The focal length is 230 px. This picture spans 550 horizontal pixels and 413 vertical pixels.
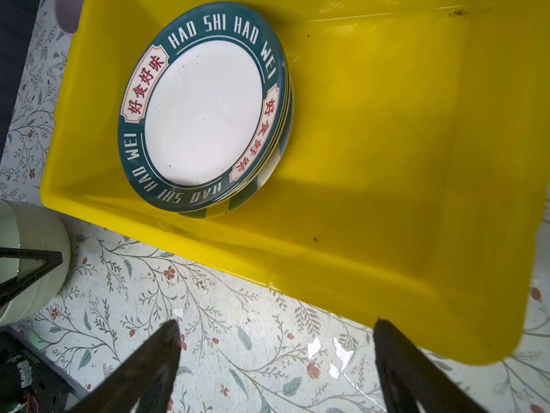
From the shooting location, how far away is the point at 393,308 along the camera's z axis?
0.111 m

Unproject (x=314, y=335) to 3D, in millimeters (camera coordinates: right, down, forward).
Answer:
(36, 111, 213)

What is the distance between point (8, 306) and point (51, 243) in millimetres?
74

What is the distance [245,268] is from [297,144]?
0.137 metres

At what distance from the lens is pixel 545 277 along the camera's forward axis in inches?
6.22

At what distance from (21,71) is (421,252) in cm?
80.3

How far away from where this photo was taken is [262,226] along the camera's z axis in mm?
236

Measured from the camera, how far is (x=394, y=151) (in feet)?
0.642

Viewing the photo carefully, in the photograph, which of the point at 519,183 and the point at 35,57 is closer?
the point at 519,183

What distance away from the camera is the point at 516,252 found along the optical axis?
0.305 ft

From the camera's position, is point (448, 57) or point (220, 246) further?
point (448, 57)

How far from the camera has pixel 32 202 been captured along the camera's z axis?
0.414 meters

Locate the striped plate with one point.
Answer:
(241, 199)

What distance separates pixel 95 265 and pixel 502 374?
0.453 meters

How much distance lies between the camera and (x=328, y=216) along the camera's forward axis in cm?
21.2

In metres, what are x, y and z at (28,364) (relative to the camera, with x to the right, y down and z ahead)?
(-0.371, 0.223, 0.357)

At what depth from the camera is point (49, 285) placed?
12.22 inches

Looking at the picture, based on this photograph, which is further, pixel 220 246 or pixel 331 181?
pixel 331 181
